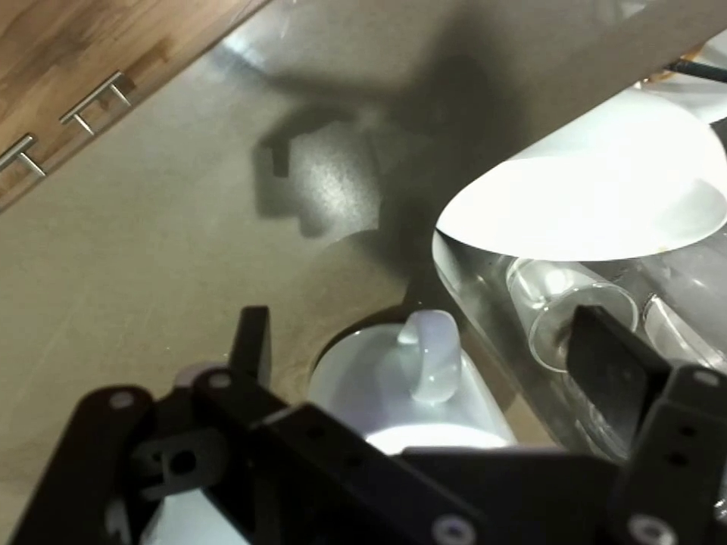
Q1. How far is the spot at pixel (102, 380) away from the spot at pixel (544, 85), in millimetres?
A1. The straight-line distance between the spot at pixel (102, 380) and the spot at pixel (544, 85) is 228 millimetres.

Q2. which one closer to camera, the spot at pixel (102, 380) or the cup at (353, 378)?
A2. The spot at pixel (102, 380) and the cup at (353, 378) differ in depth, and the closer of them is the cup at (353, 378).

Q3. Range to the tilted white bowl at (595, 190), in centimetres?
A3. The tilted white bowl at (595, 190) has a depth from the camera of 31.7 centimetres.

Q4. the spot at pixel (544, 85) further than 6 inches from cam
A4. yes

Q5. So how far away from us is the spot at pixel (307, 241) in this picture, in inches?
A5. Measured from the camera, the spot at pixel (307, 241) is 8.9 inches away.

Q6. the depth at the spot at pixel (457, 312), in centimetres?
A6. Relative to the camera, the spot at pixel (457, 312) sits at a depth of 24.6 centimetres.

